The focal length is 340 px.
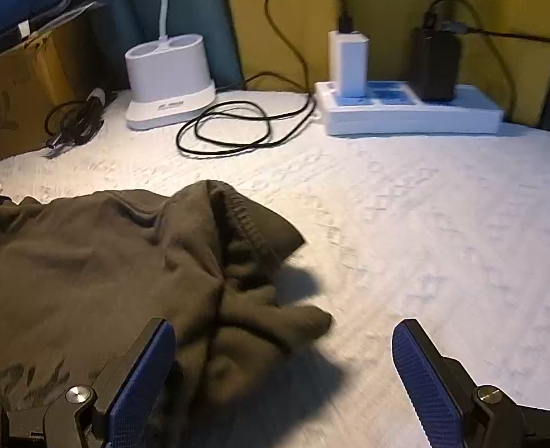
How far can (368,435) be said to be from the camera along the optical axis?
134 mm

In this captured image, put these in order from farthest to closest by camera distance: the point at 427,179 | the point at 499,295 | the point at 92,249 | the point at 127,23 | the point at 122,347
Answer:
the point at 127,23 > the point at 427,179 > the point at 92,249 > the point at 499,295 > the point at 122,347

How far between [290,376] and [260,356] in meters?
0.029

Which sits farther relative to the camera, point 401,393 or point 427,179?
point 427,179

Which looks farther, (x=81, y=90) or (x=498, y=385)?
(x=81, y=90)

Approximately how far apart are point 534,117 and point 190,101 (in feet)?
1.291

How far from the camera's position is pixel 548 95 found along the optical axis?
271 millimetres

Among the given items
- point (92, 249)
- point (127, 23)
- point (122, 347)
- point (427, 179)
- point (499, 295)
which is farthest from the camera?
point (127, 23)

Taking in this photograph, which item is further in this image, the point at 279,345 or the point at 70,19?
the point at 70,19

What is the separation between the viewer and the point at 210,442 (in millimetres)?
135

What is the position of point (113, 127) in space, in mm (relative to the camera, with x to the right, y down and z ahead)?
(-185, -111, 354)

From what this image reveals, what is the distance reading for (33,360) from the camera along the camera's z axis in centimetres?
14.7

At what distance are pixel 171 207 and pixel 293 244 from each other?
7.3 centimetres

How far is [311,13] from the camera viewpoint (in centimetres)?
29.0

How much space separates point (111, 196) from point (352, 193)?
7.07 inches

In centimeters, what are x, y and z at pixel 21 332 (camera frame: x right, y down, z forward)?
(-16.1, 6.7, 16.6)

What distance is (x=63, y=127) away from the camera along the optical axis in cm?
32.7

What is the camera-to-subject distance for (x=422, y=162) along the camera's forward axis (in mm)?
271

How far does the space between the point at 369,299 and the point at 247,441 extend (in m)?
0.101

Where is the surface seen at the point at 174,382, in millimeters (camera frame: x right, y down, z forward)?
(-40, 61, 120)

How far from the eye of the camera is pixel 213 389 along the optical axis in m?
0.129

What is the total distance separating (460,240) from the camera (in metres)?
0.207

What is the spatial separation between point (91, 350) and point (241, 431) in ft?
0.267
